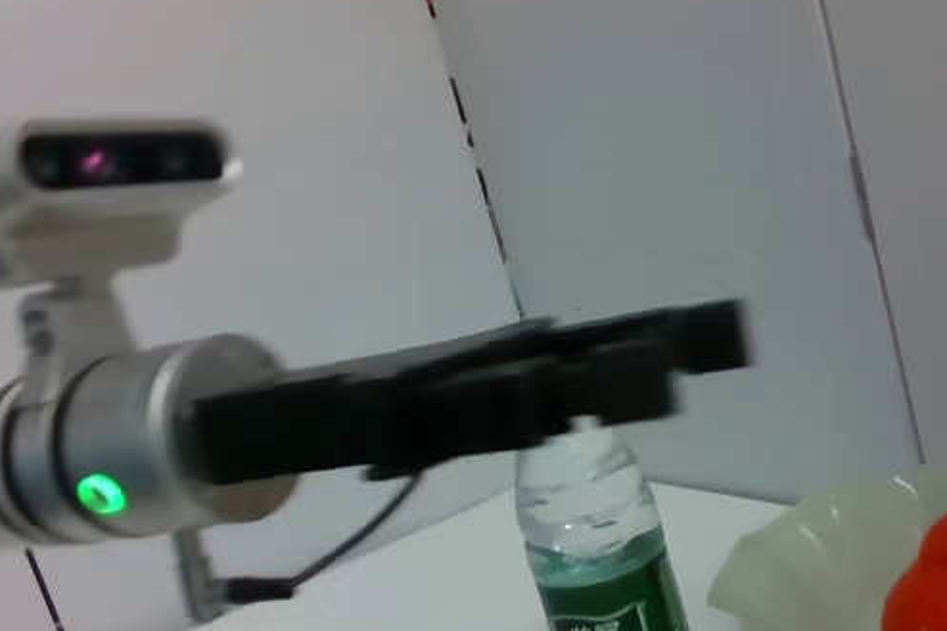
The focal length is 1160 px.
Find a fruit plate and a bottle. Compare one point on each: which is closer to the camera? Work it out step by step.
Fruit plate: pixel (808, 580), depth ~ 55.1 cm
Bottle: pixel (587, 509), depth ~ 48.2 cm
Compare the depths: 48.2 < 55.1
Closer to the camera: bottle
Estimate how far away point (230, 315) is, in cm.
85.4
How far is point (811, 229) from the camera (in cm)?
65.7
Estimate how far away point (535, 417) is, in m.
0.31
